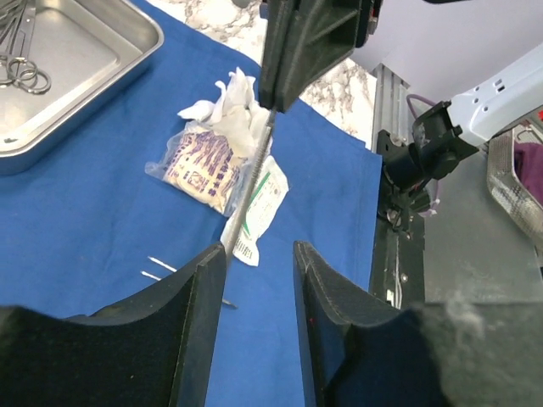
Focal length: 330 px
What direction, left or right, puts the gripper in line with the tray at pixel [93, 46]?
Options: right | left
left
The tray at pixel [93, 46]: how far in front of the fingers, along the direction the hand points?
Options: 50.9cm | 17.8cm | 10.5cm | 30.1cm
30.1cm
